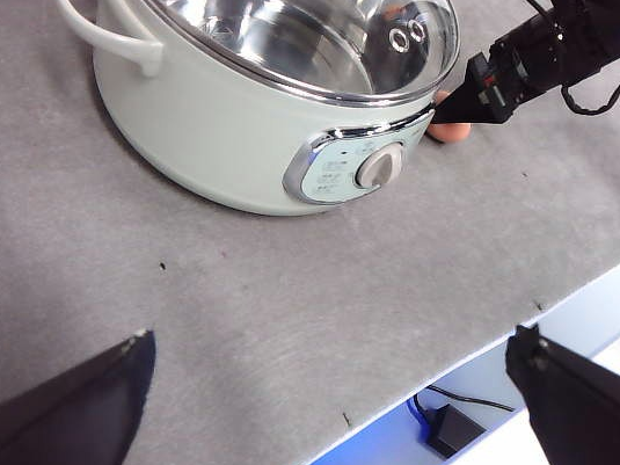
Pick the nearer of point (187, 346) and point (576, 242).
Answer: point (187, 346)
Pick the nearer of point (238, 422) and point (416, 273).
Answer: point (238, 422)
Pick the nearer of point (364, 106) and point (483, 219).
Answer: point (364, 106)
